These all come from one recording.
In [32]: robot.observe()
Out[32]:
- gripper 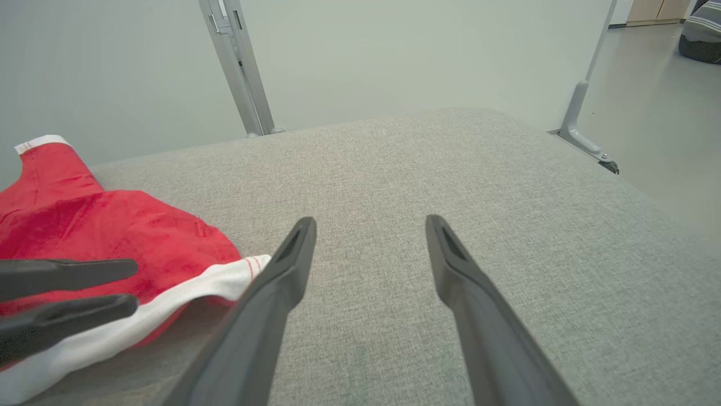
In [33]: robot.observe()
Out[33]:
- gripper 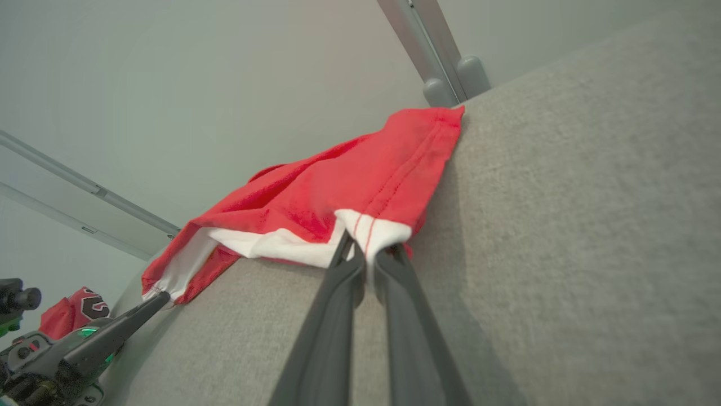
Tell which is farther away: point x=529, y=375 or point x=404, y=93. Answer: Point x=404, y=93.
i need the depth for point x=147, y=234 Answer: 35.0 inches.
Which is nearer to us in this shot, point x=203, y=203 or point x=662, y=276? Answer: Point x=662, y=276.
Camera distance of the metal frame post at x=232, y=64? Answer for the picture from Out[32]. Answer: 23.0 inches.
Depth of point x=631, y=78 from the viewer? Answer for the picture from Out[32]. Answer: 69.8 inches.
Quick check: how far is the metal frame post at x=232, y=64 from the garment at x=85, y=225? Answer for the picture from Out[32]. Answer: 19.5 inches.
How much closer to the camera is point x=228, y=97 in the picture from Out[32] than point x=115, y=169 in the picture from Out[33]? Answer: 3.8 inches.
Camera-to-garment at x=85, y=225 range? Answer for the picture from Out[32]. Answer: 8.2 inches.
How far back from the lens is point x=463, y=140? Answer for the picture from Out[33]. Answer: 5.6 inches.
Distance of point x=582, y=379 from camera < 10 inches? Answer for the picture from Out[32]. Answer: Yes.
